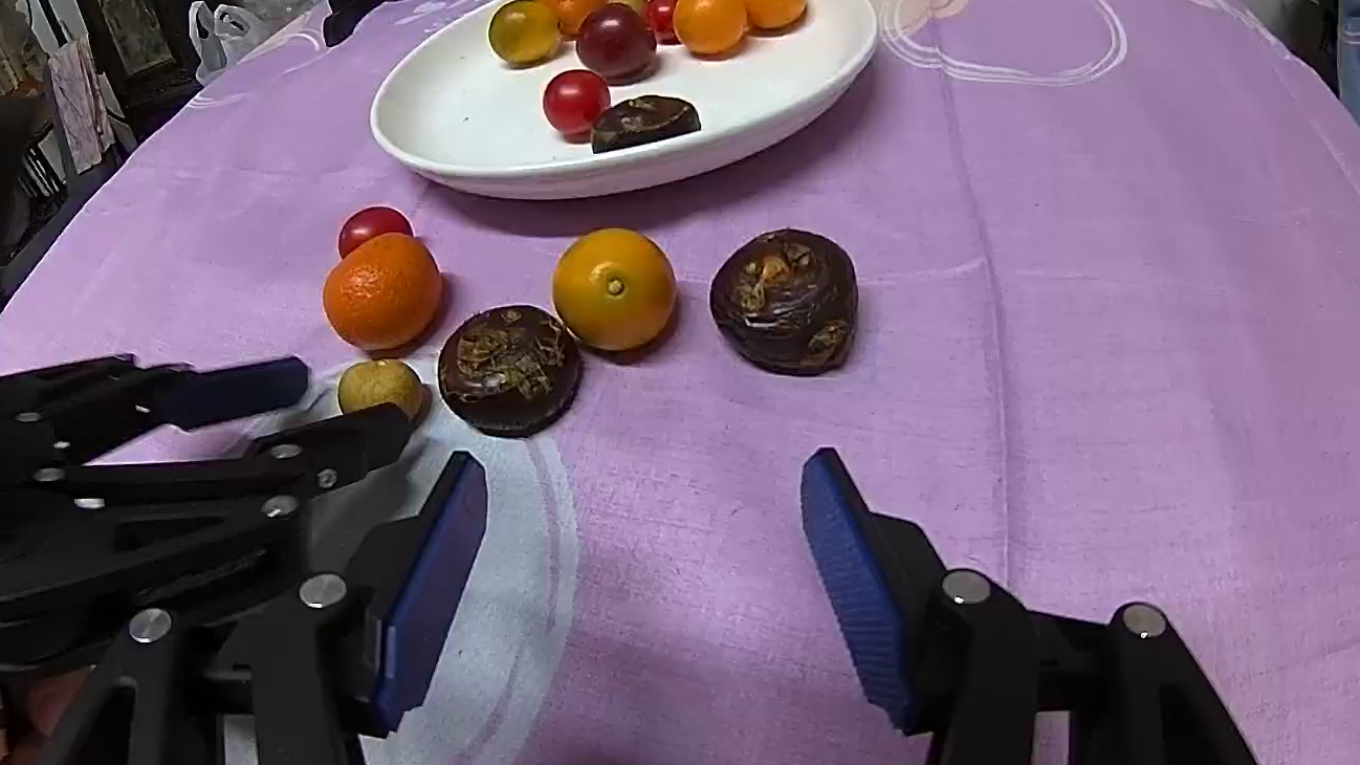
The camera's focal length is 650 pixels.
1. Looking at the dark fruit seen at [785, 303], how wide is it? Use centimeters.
4 cm, roughly.
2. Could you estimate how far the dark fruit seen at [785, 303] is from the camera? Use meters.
Roughly 0.18 m from the viewpoint.
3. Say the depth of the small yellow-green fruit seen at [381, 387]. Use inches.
The depth is 7 in.
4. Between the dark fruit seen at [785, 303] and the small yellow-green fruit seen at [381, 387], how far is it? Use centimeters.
Somewhere around 12 cm.
